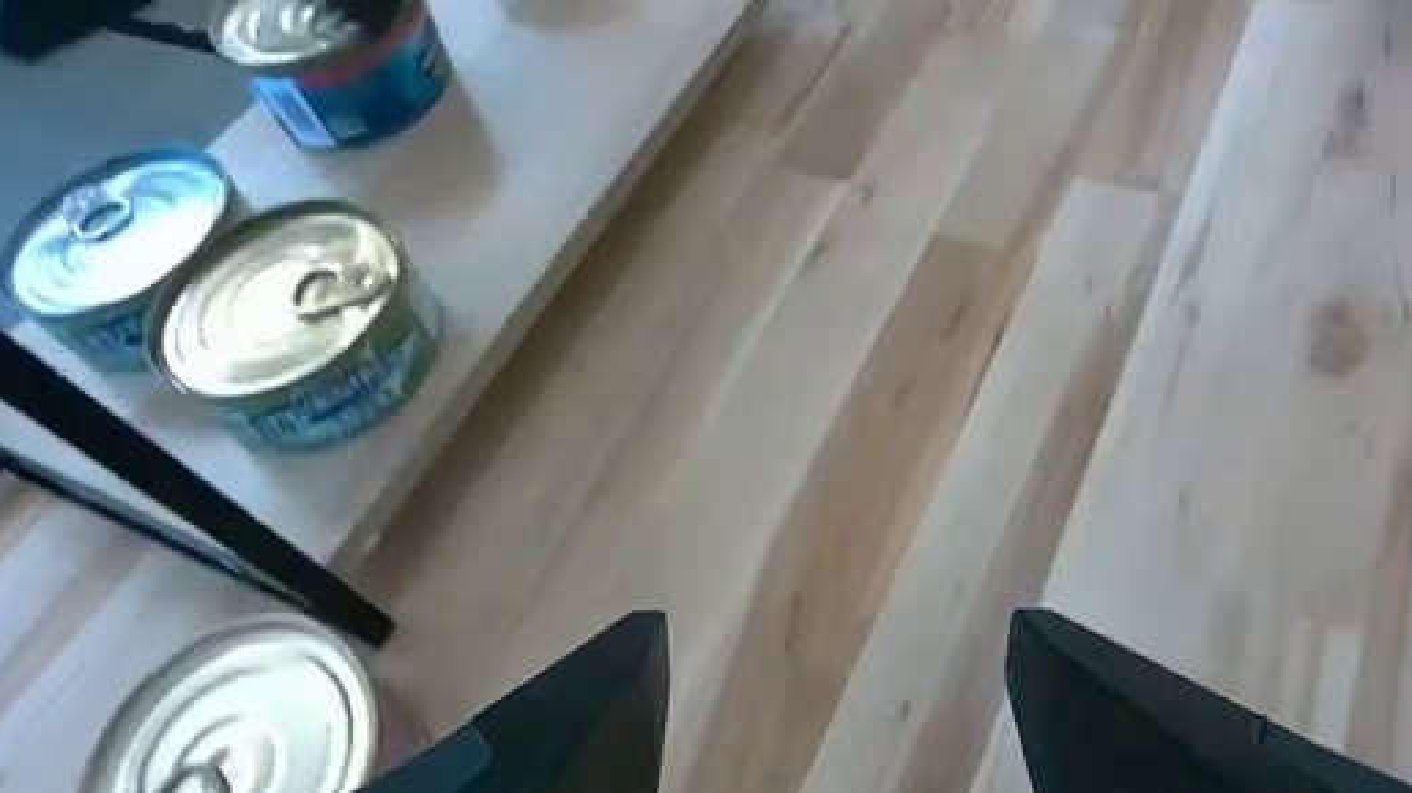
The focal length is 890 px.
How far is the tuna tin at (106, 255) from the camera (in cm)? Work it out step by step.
Actual span ≈ 7.9 cm
Endpoints: (56, 338), (170, 151)
Span in pixels = √((170 - 56)² + (338 - 151)²) = 219 px
Distance = focal length × actual span / span in pixels = 890 × 7.9 / 219 = 32.1 cm
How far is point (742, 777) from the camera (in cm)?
25.9
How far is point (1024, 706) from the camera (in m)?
0.10
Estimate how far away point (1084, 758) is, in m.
0.09
